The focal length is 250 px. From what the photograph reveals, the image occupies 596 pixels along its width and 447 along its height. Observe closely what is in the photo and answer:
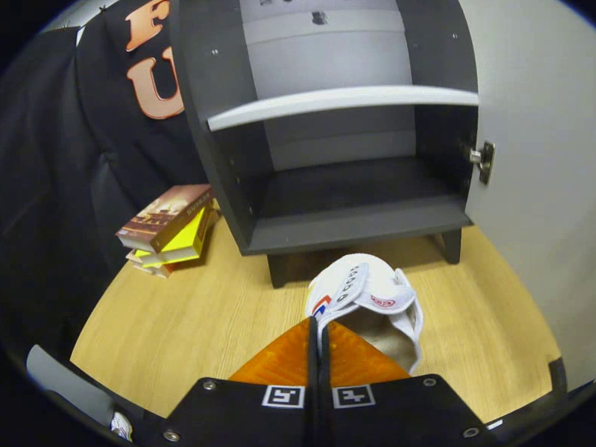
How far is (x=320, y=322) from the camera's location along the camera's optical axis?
13.7 centimetres

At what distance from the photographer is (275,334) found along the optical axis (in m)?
0.34

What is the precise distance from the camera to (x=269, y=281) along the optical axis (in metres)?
0.44

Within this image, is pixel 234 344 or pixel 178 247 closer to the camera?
pixel 234 344

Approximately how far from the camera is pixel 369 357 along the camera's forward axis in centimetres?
9.5

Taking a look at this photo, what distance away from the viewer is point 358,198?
404 millimetres

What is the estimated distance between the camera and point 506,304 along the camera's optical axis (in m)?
0.28

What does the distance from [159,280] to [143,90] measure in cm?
70.6

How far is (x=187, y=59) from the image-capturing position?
0.628 feet

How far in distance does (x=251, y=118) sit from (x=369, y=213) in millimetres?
227

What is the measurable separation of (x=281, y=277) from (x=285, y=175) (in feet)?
0.84

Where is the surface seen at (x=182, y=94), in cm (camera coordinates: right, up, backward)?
(-13.4, 16.3, -22.2)

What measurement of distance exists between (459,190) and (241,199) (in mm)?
349

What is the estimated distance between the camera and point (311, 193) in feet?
1.46

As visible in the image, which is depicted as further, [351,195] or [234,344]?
[351,195]

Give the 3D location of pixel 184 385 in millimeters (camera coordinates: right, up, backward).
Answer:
(-179, -279, -268)

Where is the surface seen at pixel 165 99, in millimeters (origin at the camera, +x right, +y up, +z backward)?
(-441, 454, -627)

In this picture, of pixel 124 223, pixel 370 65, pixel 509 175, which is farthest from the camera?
pixel 124 223

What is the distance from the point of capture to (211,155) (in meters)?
0.27

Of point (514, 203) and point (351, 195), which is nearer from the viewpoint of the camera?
point (514, 203)

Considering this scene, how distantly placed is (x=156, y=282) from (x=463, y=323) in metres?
0.60

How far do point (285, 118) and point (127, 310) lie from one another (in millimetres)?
589

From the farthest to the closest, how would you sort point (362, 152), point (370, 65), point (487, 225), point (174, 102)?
point (174, 102)
point (362, 152)
point (370, 65)
point (487, 225)
